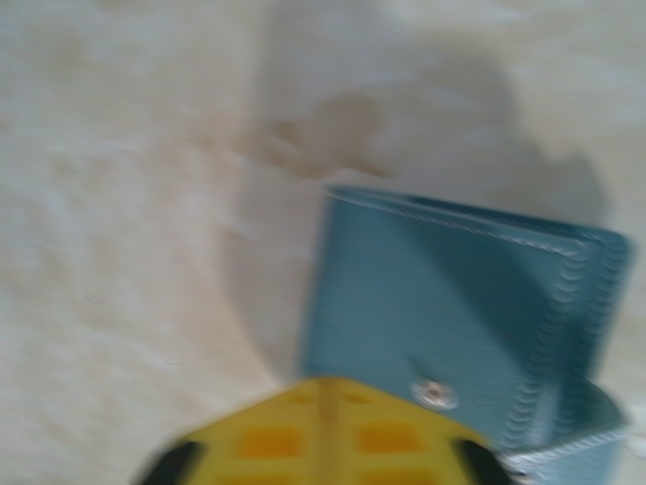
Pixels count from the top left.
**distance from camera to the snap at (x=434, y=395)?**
roughly 11.5cm

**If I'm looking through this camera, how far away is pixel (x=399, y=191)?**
roughly 12.6cm

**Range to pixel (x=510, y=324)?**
roughly 10.4cm

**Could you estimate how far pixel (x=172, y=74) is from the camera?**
roughly 15.8cm

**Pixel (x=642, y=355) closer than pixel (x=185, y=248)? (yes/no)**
yes

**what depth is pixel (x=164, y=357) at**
roughly 19.1cm

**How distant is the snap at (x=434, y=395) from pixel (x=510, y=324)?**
roughly 3.0cm

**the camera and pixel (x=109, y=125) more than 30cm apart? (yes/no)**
no

